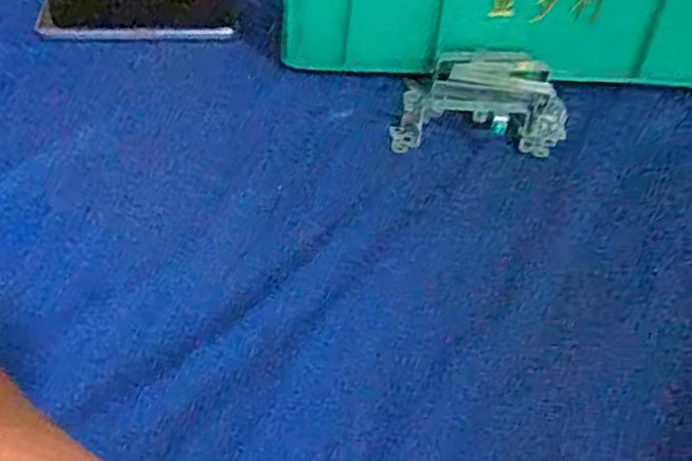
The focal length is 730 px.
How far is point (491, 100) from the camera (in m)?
0.498
